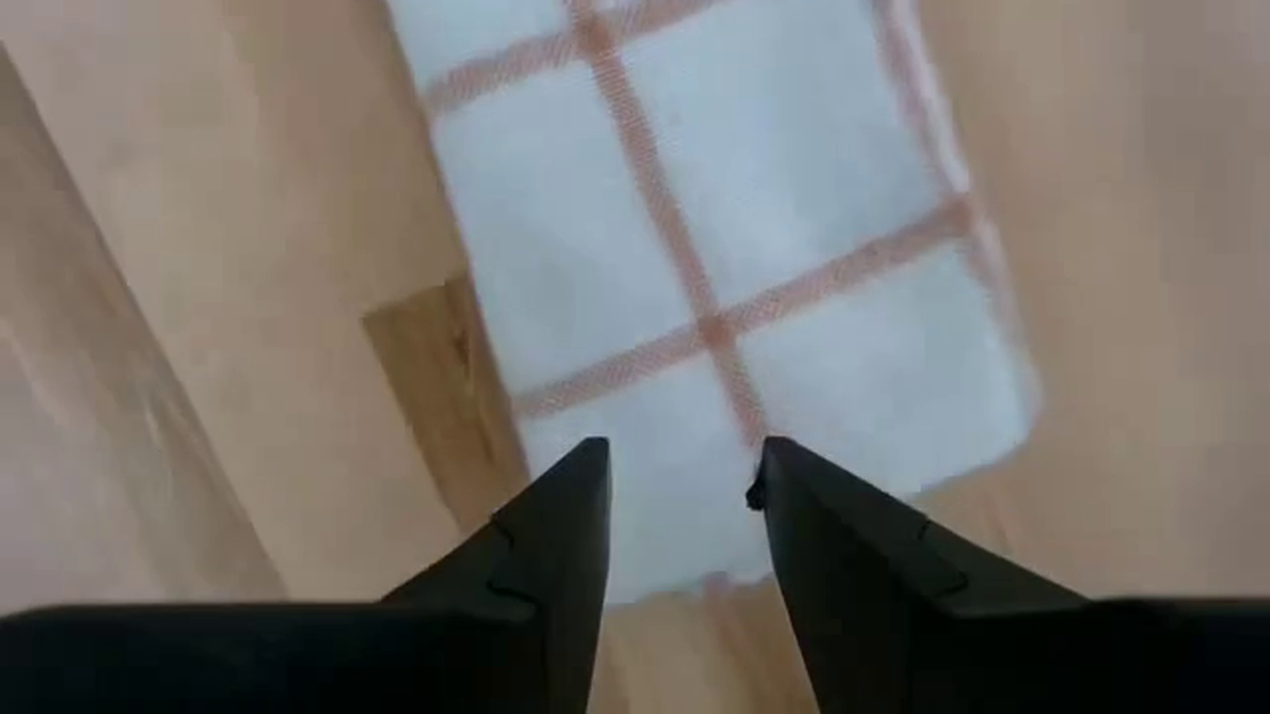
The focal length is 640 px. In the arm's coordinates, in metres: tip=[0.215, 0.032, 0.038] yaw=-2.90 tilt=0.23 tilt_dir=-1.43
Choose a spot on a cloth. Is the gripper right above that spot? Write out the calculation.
Cloth: at (729, 240)
Where the gripper would land: (674, 420)
Offset right in the image ~ 0.012 m
Offset up in the image ~ 0.039 m
Image right, in the arm's axes = (cos(yaw), sin(yaw)) = (cos(-2.90), sin(-2.90)) = (-0.971, -0.239)
Image up, in the arm's axes = (-sin(yaw), cos(yaw)) = (0.239, -0.971)
Move = offset right * image right + offset up * image up = 0.012 * (-0.971, -0.239) + 0.039 * (0.239, -0.971) = (-0.002, -0.041) m
New position = tip + move = (0.215, 0.032) + (-0.002, -0.041) = (0.213, -0.009) m
Length of the move = sqrt((-0.002)**2 + (-0.041)**2) = 0.041 m
Lined up (within 0.02 m)? 0.041 >= 0.02, so no
